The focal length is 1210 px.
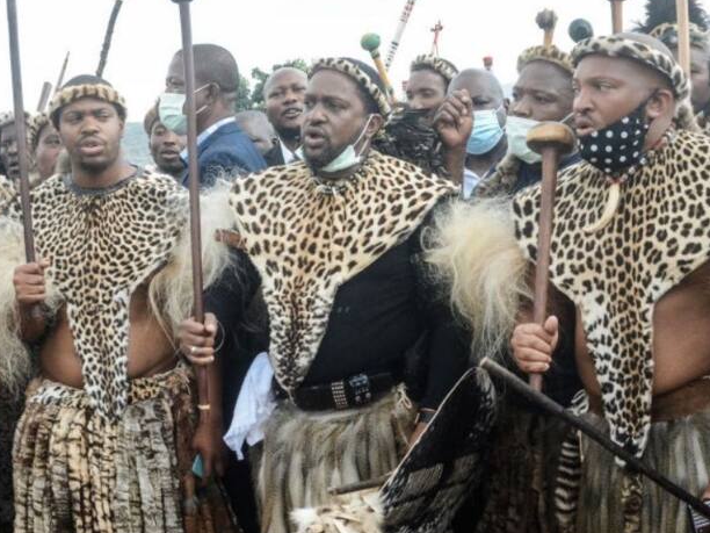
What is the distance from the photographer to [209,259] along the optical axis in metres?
4.77

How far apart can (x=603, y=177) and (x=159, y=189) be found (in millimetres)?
1924

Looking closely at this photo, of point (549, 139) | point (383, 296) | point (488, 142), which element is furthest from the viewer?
point (488, 142)

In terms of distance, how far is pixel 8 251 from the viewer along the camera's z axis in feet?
16.9

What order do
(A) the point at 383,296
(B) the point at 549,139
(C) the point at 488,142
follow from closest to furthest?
(B) the point at 549,139 < (A) the point at 383,296 < (C) the point at 488,142

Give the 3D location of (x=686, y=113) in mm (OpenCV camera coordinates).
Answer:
(1086, -503, 4053)

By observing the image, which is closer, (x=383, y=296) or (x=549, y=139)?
(x=549, y=139)

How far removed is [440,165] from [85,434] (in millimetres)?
1946

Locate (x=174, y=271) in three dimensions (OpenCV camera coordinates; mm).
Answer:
(-736, 19, 4921)

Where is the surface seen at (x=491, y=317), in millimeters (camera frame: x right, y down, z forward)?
(471, 177, 4234)

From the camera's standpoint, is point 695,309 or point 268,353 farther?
point 268,353

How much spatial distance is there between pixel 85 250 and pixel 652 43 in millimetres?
2411

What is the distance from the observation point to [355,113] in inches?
183

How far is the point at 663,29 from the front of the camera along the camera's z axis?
5.94 m

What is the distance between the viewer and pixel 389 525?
12.6ft

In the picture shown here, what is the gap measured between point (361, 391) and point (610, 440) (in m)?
1.09

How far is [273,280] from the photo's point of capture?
4595 mm

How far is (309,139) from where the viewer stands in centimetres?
460

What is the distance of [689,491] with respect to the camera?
152 inches

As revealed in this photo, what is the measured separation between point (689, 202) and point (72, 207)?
2583 mm

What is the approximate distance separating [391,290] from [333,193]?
443mm

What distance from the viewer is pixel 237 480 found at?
5.23 meters

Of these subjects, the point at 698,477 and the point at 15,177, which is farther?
the point at 15,177
